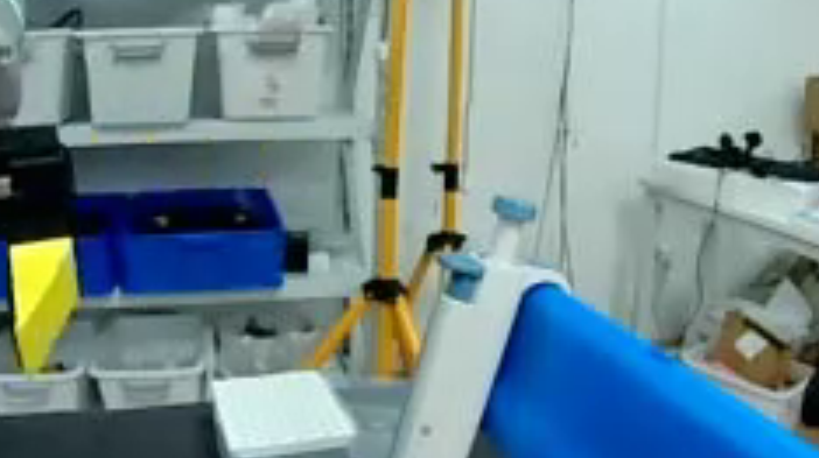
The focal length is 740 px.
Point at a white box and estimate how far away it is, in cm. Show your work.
Pixel: (281, 424)
Opposite edges: (223, 450), (354, 430)
Size in pixels = √((354 - 223)² + (450 - 430)²) = 133 px
Real size ≈ 10.6 cm
Distance = focal length × real size / size in pixels = 740 × 10.6 / 133 = 59.0 cm
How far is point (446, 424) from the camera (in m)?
0.298
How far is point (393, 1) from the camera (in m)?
1.682
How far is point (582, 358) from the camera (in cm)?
25.4
